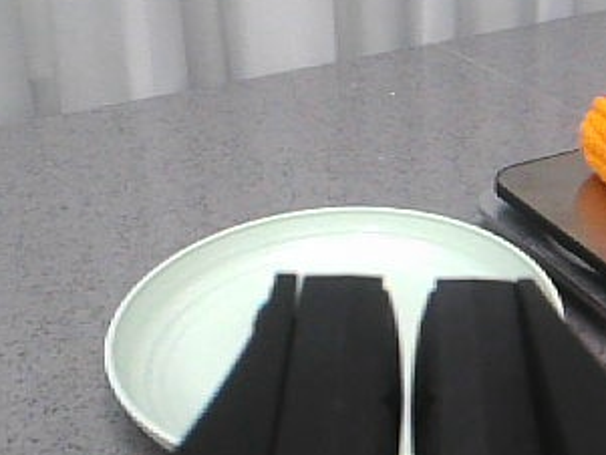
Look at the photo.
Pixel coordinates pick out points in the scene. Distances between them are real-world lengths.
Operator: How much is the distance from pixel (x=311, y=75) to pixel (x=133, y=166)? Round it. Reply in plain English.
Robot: Just about 8 in.
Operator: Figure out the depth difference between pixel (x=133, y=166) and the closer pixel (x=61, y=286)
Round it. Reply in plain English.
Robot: Depth difference is 5 in.
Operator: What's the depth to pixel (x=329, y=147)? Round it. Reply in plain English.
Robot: Around 27 in.
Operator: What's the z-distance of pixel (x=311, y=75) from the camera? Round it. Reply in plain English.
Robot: 32 in from the camera.
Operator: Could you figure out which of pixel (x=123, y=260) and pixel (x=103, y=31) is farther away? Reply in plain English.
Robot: I'd go with pixel (x=103, y=31).
